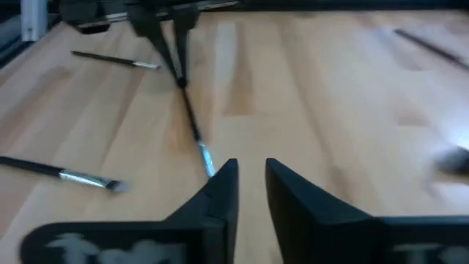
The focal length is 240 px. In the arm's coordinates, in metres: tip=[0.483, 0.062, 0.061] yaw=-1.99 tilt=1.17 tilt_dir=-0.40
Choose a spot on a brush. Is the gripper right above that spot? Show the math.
Brush: at (116, 186)
Going straight down, the gripper lands at: (254, 236)
Offset right in the picture ≈ -0.103 m
Offset up in the picture ≈ 0.035 m
Picture right, in the arm's axes = (cos(yaw), sin(yaw)) = (cos(-1.99), sin(-1.99)) = (-0.407, -0.913)
Picture up, in the arm's axes = (-sin(yaw), cos(yaw)) = (0.913, -0.407)
Move = offset right × picture right + offset up × picture up = -0.103 × (-0.407, -0.913) + 0.035 × (0.913, -0.407) = (0.074, 0.080) m
Goal = tip + move = (0.483, 0.062) + (0.074, 0.080) = (0.557, 0.142) m
Length of the move = √(0.074² + 0.080²) = 0.109 m
Lined up (within 0.02 m)? 0.109 ≥ 0.02, so no
